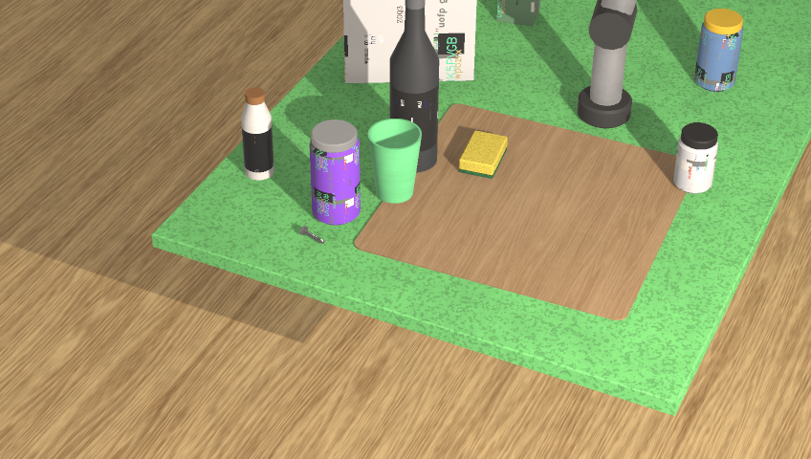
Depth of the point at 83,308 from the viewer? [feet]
12.1
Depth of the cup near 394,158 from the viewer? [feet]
8.0
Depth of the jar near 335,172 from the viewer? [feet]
7.8
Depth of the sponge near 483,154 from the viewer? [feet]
8.4
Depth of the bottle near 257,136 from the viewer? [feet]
8.2
